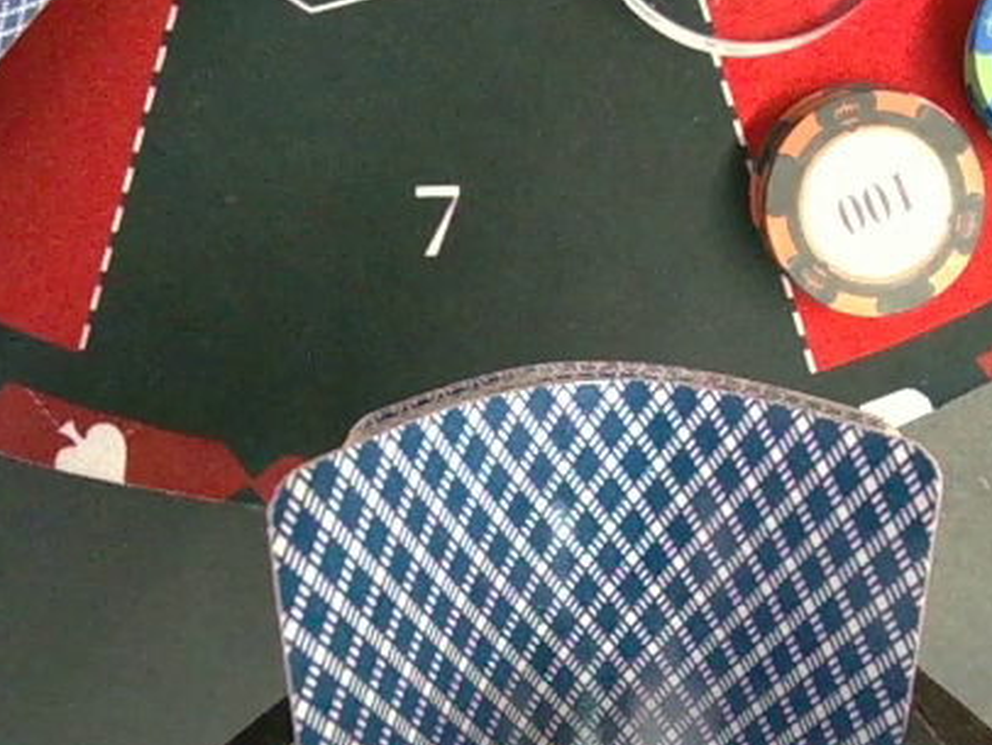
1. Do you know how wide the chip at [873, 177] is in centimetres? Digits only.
4.0
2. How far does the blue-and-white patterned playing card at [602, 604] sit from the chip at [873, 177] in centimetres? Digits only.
11.4
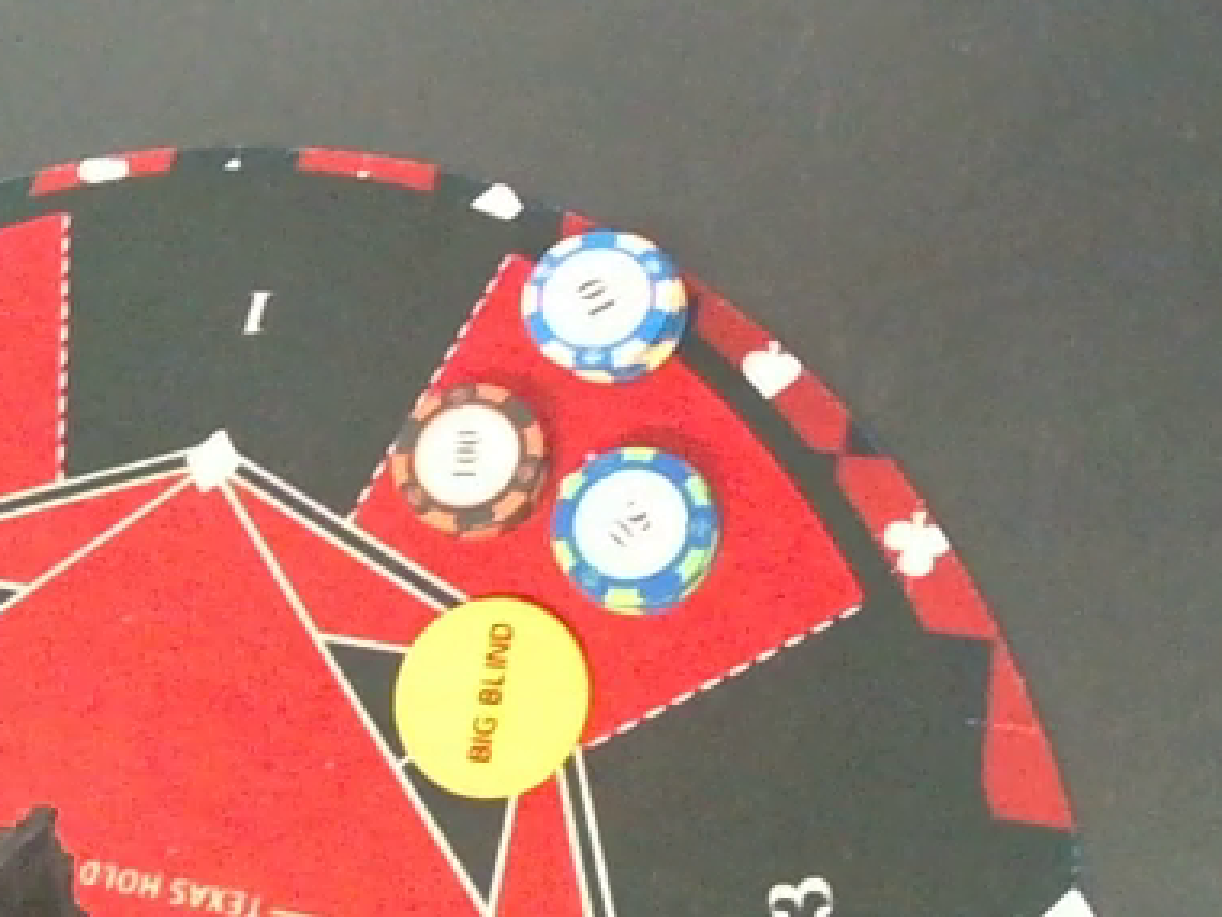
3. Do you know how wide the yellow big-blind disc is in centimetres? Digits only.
4.8
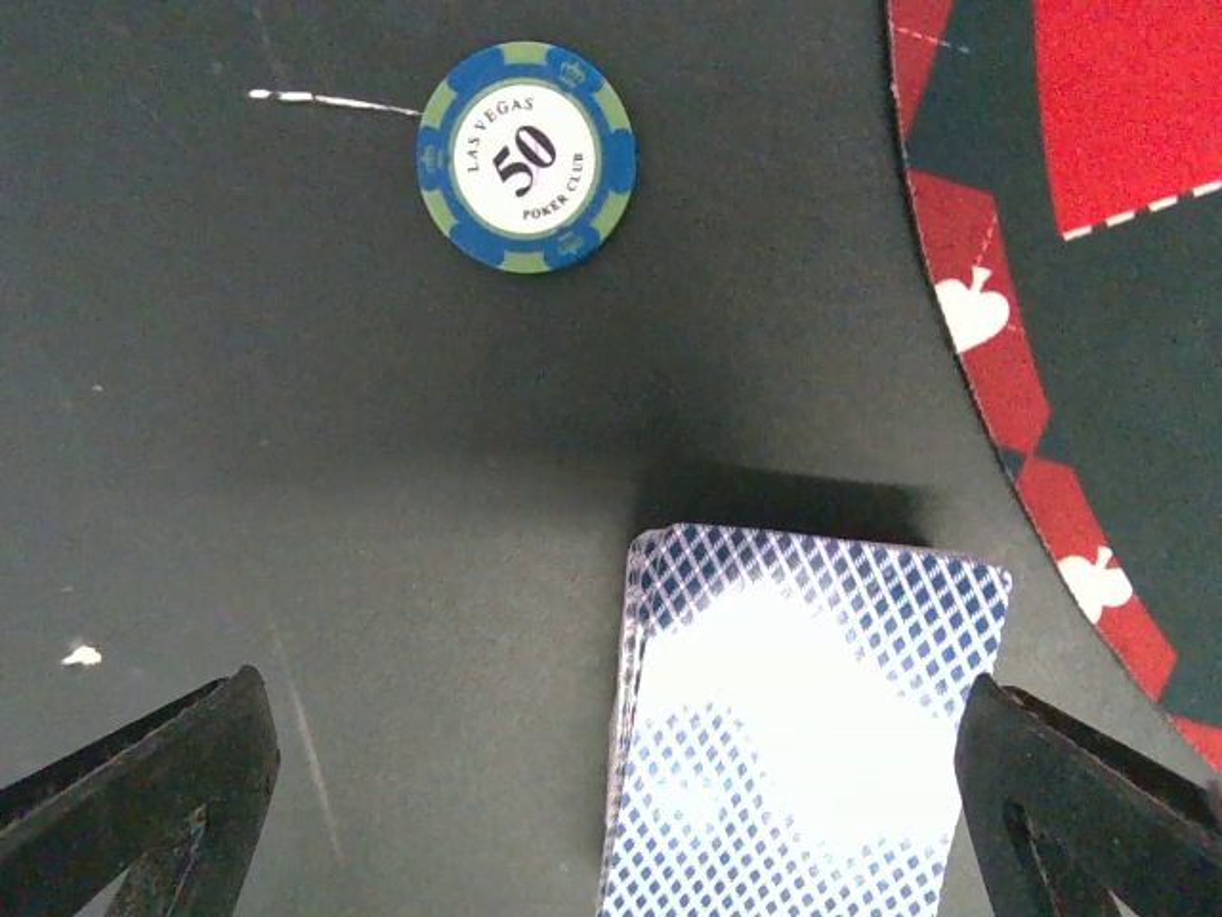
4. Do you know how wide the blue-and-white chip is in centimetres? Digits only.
4.0
